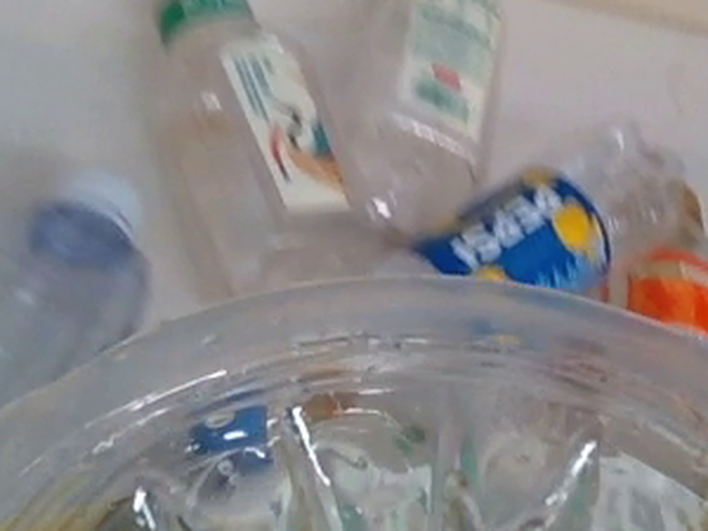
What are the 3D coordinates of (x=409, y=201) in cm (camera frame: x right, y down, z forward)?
(2.1, -2.5, 35.6)

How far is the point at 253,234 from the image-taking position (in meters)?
0.330

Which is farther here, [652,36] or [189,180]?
[652,36]

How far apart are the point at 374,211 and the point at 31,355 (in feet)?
0.418

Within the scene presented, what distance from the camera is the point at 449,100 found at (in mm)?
369

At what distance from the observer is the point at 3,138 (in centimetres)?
35.2

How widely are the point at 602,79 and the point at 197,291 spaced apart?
0.319m

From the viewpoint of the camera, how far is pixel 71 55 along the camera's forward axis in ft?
1.272

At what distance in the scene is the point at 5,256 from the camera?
32.8 centimetres

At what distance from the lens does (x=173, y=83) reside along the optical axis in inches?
14.56

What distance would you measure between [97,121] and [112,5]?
69 millimetres

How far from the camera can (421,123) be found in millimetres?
358

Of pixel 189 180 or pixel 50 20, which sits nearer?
pixel 189 180

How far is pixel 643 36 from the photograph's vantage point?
0.607 m

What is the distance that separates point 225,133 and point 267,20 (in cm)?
13.1

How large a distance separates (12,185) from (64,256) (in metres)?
0.058

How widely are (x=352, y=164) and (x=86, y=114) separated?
0.365ft

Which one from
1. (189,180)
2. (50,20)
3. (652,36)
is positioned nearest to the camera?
(189,180)

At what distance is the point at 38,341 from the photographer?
317mm

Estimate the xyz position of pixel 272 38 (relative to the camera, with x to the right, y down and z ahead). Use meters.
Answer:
(-0.032, -0.089, 0.362)

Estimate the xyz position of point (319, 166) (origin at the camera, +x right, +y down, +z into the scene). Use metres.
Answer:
(-0.012, -0.036, 0.332)

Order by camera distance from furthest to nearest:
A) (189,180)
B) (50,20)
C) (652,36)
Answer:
(652,36), (50,20), (189,180)
